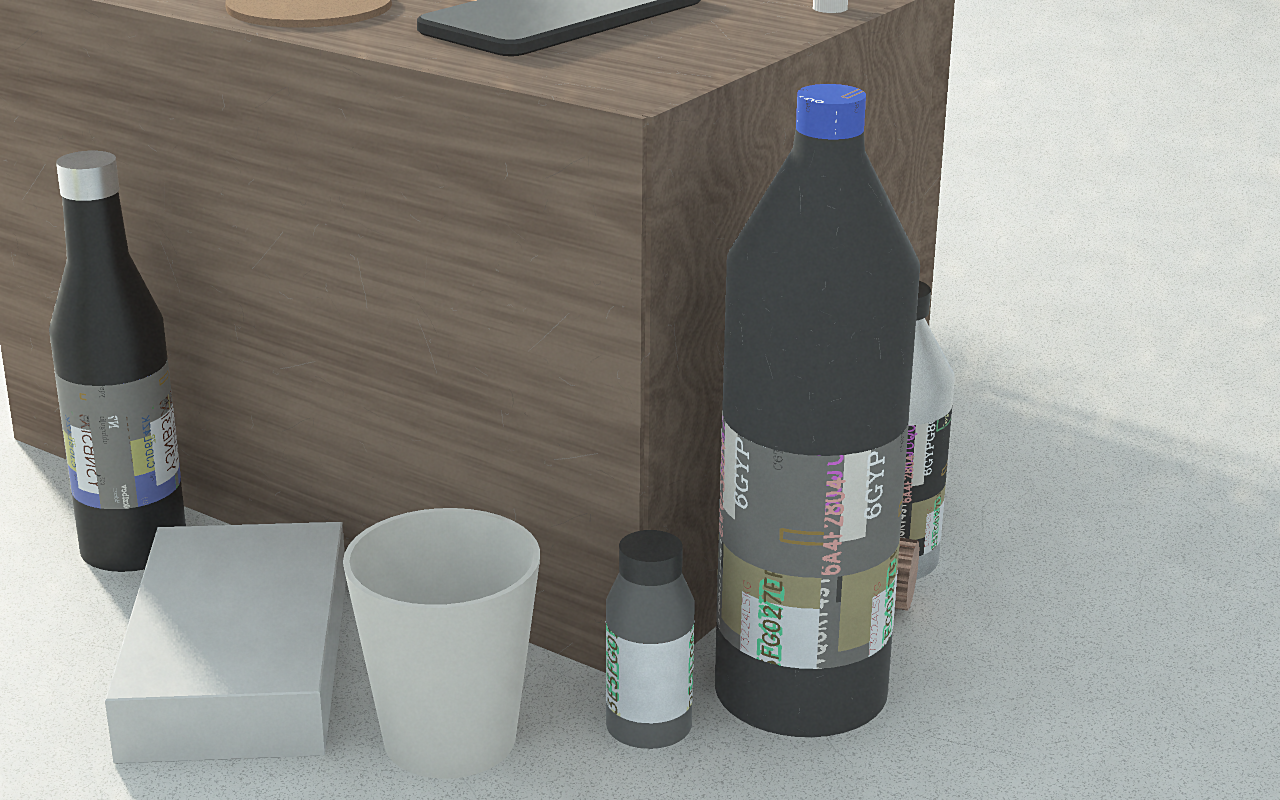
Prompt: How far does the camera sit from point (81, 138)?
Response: The image puts point (81, 138) at a depth of 107.9 centimetres.

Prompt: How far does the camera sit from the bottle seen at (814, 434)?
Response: The image puts the bottle seen at (814, 434) at a depth of 87.2 centimetres.

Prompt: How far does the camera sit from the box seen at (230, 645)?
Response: The image puts the box seen at (230, 645) at a depth of 94.7 centimetres.

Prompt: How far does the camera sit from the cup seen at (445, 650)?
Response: The image puts the cup seen at (445, 650) at a depth of 87.0 centimetres.

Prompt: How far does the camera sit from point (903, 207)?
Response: The image puts point (903, 207) at a depth of 109.7 centimetres.

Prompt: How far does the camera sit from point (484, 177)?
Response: The image puts point (484, 177) at a depth of 91.8 centimetres.

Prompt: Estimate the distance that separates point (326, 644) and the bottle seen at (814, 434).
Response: Measured point to point, point (326, 644) and the bottle seen at (814, 434) are 26.7 centimetres apart.

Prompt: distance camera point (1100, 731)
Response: From the lens, point (1100, 731) is about 95.1 centimetres away.

